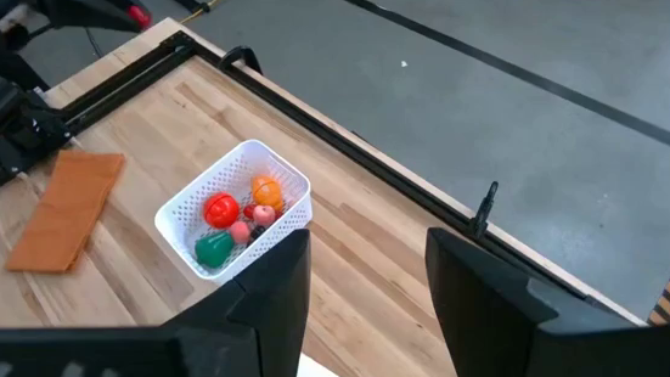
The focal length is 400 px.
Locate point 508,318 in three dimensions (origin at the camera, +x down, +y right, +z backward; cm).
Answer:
(2.1, 2.9, -6.5)

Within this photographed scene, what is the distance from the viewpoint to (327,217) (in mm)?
625

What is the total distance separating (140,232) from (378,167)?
40.5 centimetres

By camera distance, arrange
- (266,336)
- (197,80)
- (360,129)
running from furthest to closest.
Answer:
(360,129) > (197,80) > (266,336)

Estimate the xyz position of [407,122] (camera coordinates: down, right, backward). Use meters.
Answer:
(-0.314, 0.345, -1.858)

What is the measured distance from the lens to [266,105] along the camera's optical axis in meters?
0.770

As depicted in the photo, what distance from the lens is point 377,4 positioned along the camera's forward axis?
2.372 metres

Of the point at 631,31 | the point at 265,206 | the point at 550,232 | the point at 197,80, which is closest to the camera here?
the point at 265,206

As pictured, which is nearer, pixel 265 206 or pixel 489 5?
pixel 265 206

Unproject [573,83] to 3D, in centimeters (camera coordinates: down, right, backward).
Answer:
(-51.4, 116.4, -189.6)

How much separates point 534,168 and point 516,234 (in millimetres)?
336

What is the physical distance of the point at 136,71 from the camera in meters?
0.852

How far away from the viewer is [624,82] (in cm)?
187.0

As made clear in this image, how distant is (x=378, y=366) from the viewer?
504mm

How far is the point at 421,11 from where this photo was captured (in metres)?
2.296

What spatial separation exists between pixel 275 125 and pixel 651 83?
6.595 feet

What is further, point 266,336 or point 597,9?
point 597,9

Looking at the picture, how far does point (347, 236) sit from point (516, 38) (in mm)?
1988

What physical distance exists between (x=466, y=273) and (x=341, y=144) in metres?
0.618

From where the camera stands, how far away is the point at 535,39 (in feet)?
6.846

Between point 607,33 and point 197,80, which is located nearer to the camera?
point 197,80

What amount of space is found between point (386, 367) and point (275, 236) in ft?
0.736

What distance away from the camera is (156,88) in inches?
32.84
